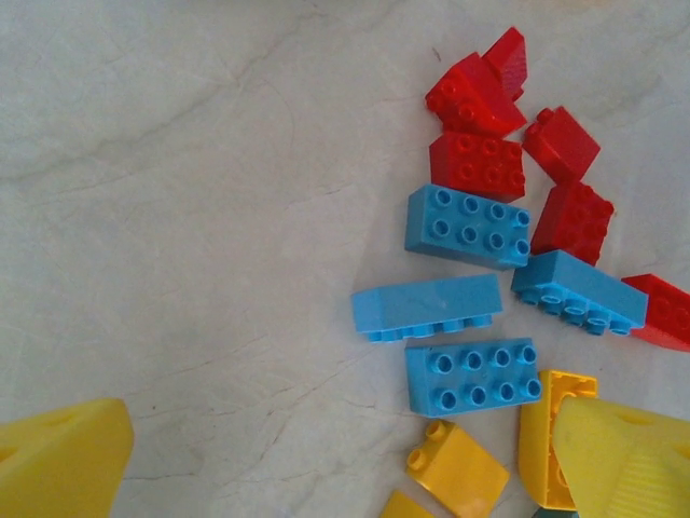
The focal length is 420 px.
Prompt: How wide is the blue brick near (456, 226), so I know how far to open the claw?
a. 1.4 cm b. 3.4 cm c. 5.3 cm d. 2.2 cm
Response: b. 3.4 cm

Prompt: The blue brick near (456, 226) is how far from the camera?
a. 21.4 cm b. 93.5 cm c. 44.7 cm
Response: a. 21.4 cm

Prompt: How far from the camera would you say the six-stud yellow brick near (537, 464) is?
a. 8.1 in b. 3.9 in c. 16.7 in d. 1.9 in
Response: a. 8.1 in

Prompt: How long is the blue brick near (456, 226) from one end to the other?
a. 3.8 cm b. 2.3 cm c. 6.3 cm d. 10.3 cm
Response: c. 6.3 cm

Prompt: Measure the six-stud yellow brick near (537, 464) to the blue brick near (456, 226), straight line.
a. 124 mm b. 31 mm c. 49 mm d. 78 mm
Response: a. 124 mm

